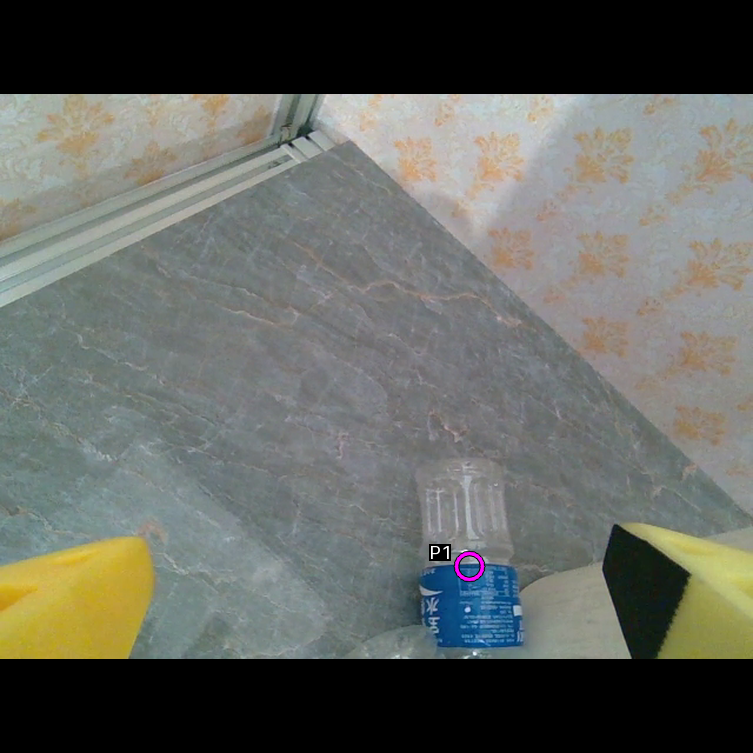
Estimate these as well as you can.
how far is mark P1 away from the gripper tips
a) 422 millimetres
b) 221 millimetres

b

